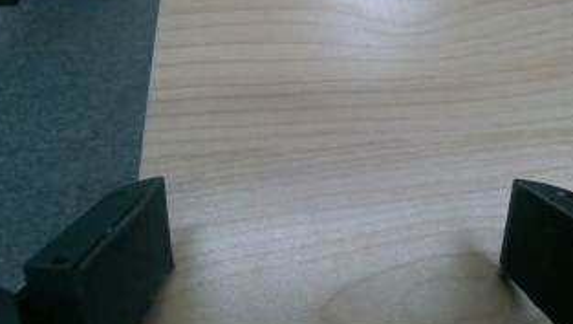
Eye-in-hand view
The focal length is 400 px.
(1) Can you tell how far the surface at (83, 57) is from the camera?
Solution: 1049 millimeters
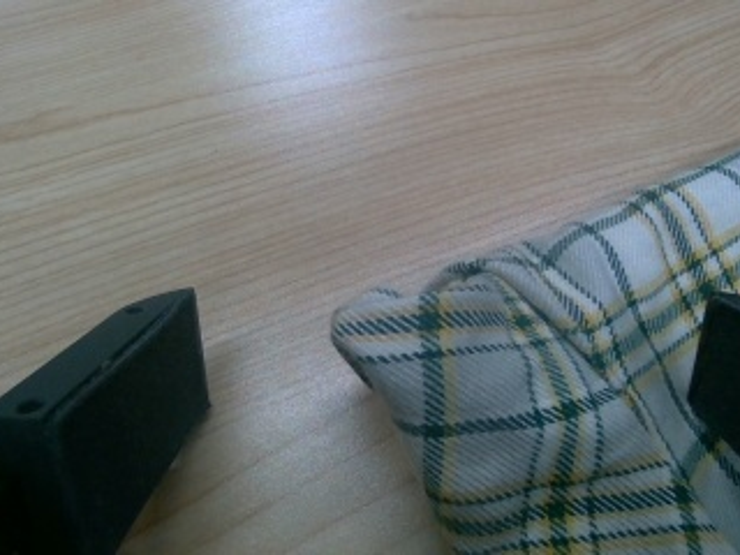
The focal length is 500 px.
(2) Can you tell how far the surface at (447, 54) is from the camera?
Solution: 143 millimeters
